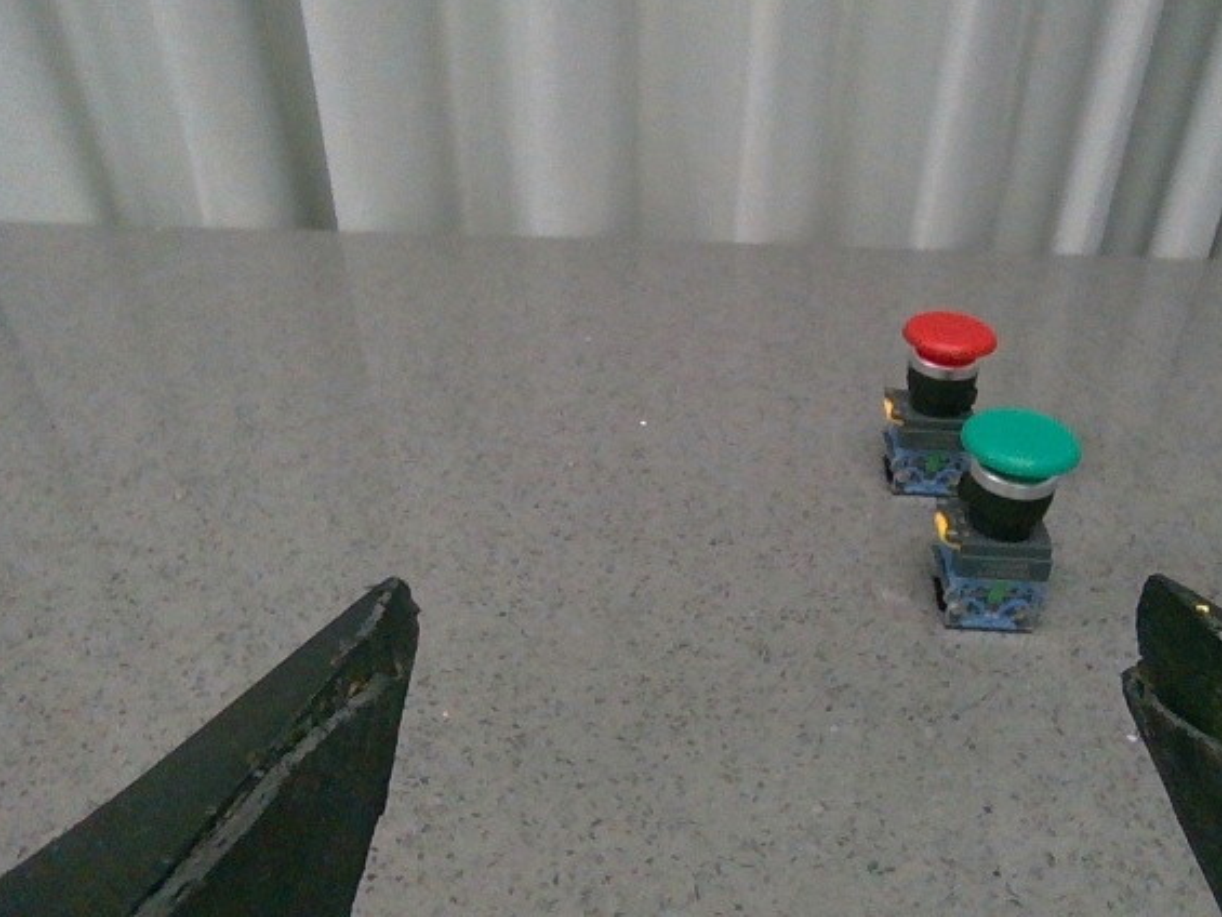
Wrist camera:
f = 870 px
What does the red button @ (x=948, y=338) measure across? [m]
0.035 m
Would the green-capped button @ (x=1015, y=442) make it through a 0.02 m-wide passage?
no
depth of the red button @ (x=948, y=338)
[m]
0.350 m
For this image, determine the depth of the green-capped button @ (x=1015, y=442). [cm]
27.1 cm
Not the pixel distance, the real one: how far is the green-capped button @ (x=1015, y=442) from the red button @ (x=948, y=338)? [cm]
8.8 cm
